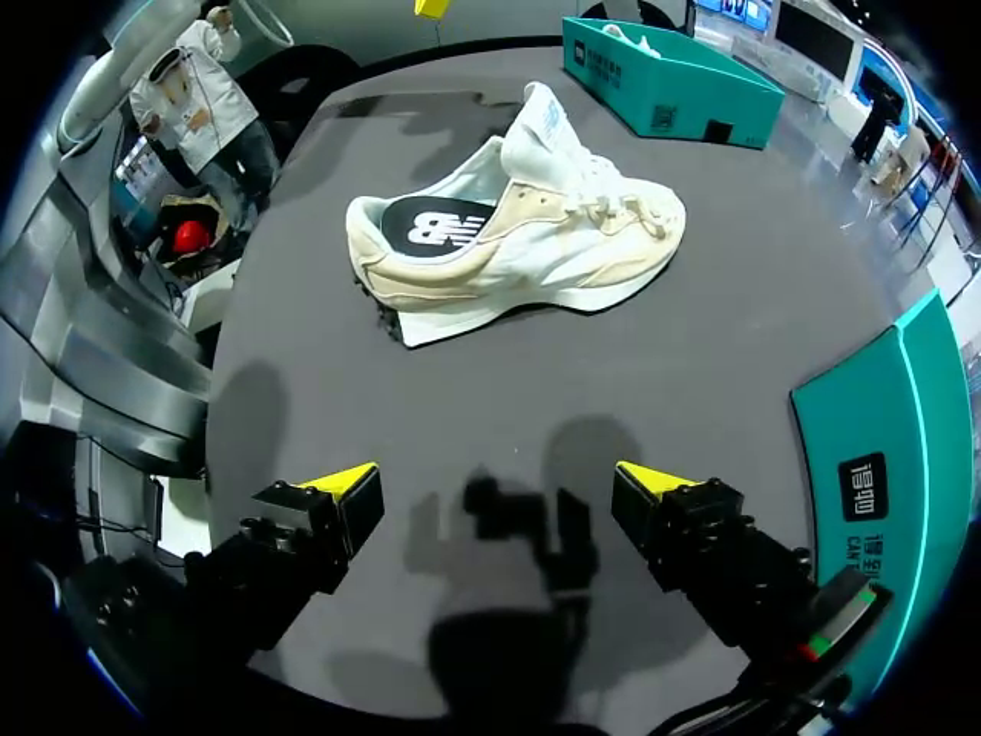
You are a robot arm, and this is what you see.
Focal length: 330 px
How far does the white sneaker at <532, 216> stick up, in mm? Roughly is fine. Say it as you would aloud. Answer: One hundred fifty-four millimetres.
